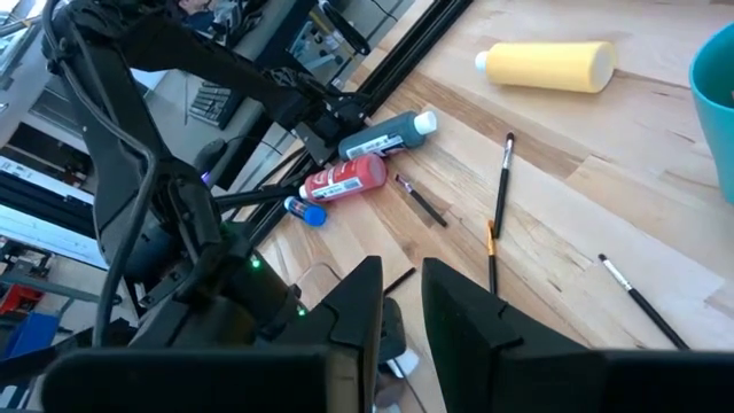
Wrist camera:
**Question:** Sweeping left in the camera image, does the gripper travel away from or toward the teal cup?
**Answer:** Away from.

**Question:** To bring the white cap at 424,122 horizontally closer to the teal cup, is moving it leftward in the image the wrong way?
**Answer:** Yes.

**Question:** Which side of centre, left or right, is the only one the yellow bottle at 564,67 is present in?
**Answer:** Right.

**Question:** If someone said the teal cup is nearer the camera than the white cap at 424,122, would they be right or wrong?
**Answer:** Right.

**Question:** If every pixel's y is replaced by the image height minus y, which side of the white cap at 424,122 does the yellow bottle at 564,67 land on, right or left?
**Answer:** Right.

